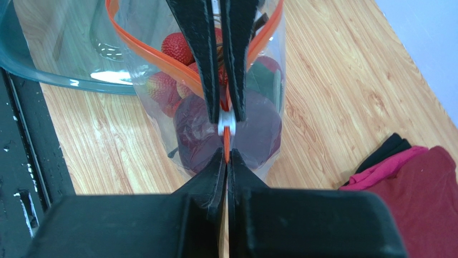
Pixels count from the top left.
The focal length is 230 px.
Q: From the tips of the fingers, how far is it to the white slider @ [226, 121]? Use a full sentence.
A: From the end effector fingertips to the white slider @ [226, 121] it is 3.7 cm.
